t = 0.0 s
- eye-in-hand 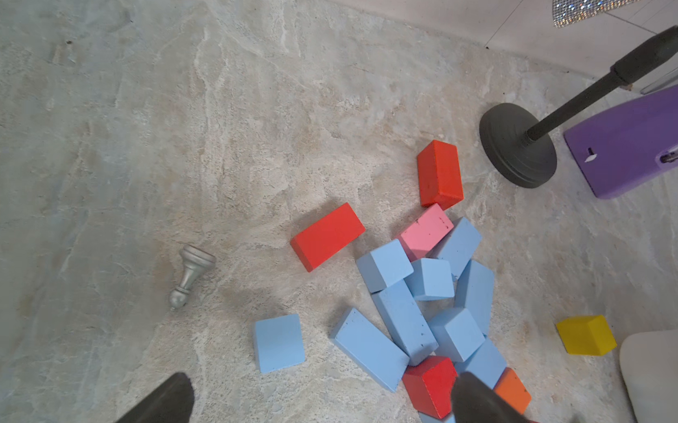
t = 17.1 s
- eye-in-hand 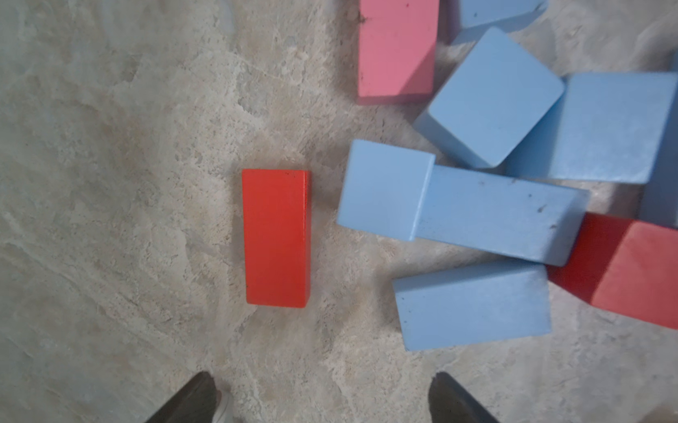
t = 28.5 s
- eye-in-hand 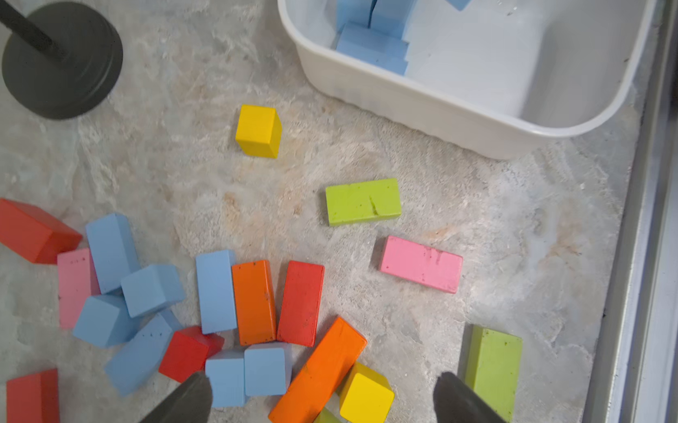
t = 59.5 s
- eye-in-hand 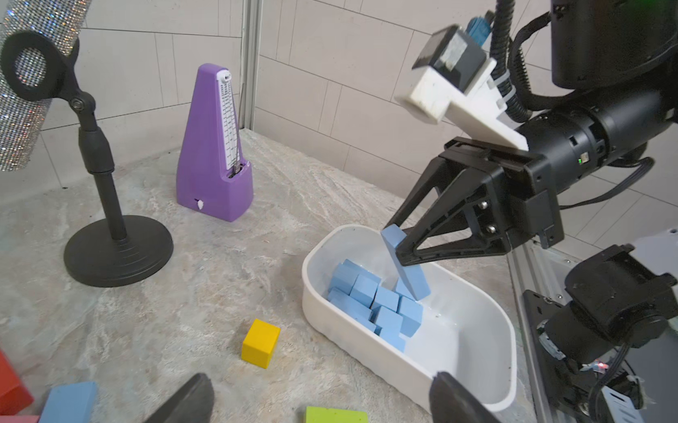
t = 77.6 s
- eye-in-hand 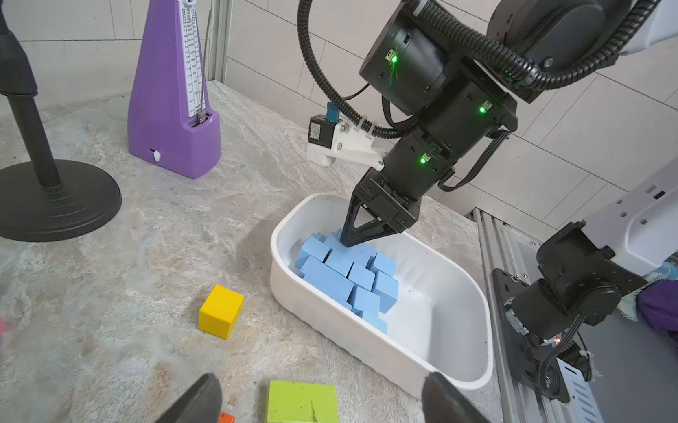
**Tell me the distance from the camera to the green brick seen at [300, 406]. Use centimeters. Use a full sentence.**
In camera coordinates, the green brick seen at [300, 406] has a depth of 21.0 cm.

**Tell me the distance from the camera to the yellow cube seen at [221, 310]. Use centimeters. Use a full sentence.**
The camera sees the yellow cube seen at [221, 310] at a depth of 22.7 cm.

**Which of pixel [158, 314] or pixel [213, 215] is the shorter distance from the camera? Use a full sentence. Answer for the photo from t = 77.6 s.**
For pixel [158, 314] versus pixel [213, 215], closer to the camera is pixel [158, 314].

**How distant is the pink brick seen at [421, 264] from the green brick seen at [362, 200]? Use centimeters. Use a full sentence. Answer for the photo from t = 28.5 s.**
The real-world distance between the green brick seen at [362, 200] and the pink brick seen at [421, 264] is approximately 6.5 cm.

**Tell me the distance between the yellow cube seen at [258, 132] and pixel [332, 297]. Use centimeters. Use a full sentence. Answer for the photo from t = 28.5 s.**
The distance separating the yellow cube seen at [258, 132] and pixel [332, 297] is roughly 13.8 cm.

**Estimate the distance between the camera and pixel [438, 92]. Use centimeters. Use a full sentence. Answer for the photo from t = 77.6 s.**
The distance from the camera to pixel [438, 92] is 21.3 cm.

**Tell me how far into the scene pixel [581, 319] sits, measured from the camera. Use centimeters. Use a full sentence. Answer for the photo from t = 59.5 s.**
The range from the camera to pixel [581, 319] is 34.3 cm.

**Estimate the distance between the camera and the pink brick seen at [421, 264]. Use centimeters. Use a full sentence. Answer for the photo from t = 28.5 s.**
The photo places the pink brick seen at [421, 264] at a depth of 21.3 cm.

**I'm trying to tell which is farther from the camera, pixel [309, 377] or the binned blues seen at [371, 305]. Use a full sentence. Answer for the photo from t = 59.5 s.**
Comparing pixel [309, 377] with the binned blues seen at [371, 305], the object at greater depth is the binned blues seen at [371, 305].

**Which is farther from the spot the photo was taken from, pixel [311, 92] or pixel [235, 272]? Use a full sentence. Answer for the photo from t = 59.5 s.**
In terms of distance to the camera, between pixel [311, 92] and pixel [235, 272] the larger belongs to pixel [311, 92].

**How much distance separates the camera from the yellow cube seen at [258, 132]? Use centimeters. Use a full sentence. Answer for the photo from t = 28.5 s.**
From where the picture was taken, the yellow cube seen at [258, 132] is about 21.8 cm away.

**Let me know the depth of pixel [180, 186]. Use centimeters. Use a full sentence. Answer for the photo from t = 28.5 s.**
Measured from the camera, pixel [180, 186] is 23.9 cm away.

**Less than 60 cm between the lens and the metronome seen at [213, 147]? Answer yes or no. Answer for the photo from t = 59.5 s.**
Yes.

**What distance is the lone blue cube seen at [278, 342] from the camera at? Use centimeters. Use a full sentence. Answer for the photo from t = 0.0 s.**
The depth of the lone blue cube seen at [278, 342] is 16.6 cm.

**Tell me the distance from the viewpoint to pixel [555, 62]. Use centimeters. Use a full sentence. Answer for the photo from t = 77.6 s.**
As far as I can tell, pixel [555, 62] is 19.2 cm from the camera.

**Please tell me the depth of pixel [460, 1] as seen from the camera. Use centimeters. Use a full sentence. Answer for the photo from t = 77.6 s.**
In camera coordinates, pixel [460, 1] has a depth of 49.3 cm.

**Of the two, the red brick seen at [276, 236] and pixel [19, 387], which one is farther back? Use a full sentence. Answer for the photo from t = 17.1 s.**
For the red brick seen at [276, 236] versus pixel [19, 387], the deeper object is pixel [19, 387].

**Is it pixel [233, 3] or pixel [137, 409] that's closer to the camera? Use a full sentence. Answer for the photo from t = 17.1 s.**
Of pixel [233, 3] and pixel [137, 409], nearest the camera position is pixel [233, 3].

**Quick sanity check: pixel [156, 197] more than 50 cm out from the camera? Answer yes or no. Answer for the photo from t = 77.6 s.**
No.

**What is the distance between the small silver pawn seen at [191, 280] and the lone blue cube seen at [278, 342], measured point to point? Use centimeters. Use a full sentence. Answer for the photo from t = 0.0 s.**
The small silver pawn seen at [191, 280] and the lone blue cube seen at [278, 342] sit about 7.2 cm from each other.

